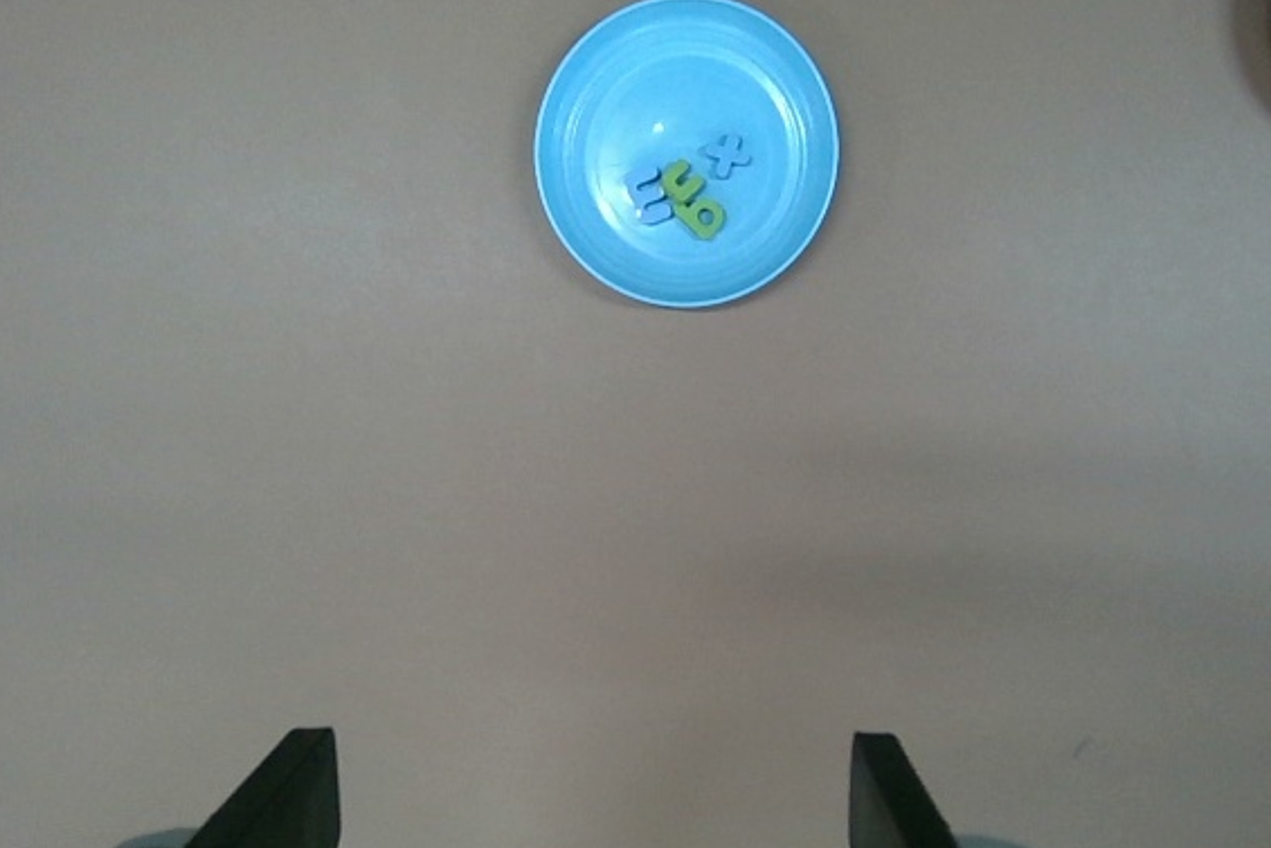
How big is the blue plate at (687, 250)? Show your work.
Real size ≈ 20.1 cm
Edges: (576, 261), (795, 41)
Size in the image = √((795 − 576)² + (261 − 41)²) = 310 px
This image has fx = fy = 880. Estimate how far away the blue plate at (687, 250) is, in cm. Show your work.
Depth = focal length × real size ÷ size in the image = 880 × 20.1 ÷ 310 = 57.1 cm
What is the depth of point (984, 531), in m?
0.630
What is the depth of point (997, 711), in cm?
64.9
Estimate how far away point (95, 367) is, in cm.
62.4
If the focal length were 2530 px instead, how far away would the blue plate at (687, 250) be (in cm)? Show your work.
Depth = focal length × real size ÷ size in the image = 2530 × 20.1 ÷ 310 = 164.0 cm
